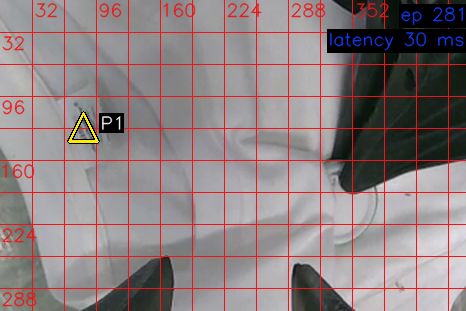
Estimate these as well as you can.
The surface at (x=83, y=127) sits 11.2 cm from the gripper's fingertips.
